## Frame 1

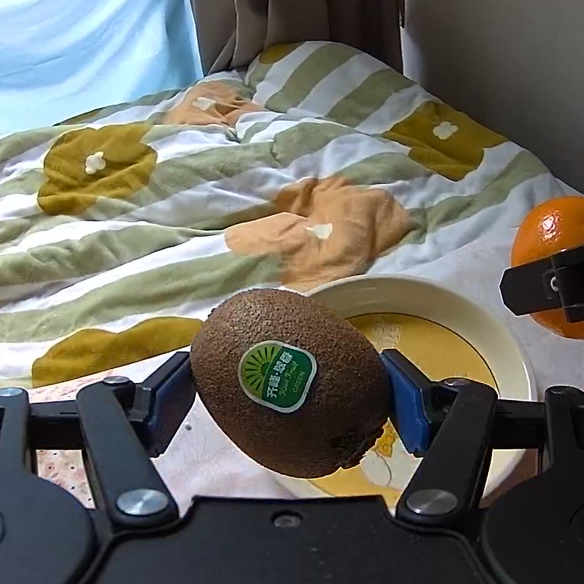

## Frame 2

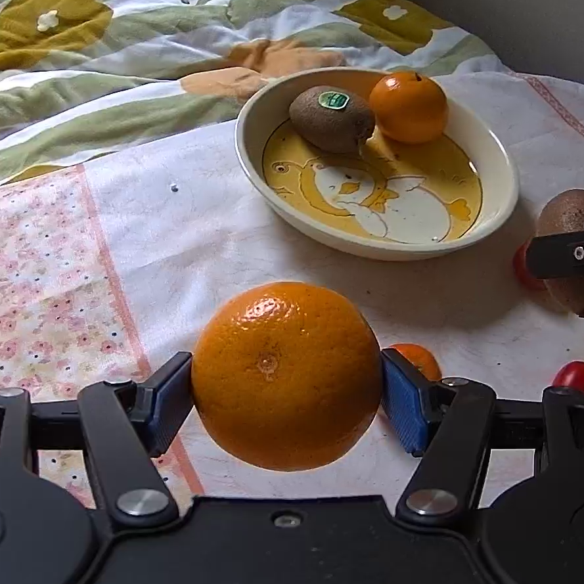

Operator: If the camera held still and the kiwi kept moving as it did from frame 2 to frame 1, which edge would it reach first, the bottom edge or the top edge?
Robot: The bottom edge
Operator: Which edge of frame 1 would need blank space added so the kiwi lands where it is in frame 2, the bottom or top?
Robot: Bottom
